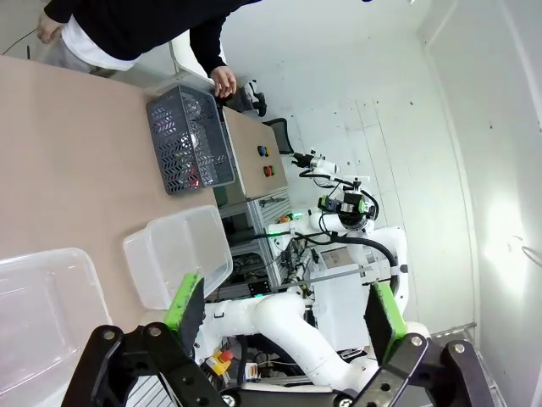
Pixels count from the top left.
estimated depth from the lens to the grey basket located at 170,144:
0.79 m
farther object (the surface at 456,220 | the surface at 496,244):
the surface at 456,220
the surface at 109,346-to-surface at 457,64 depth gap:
2.23 m
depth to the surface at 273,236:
1.94 m
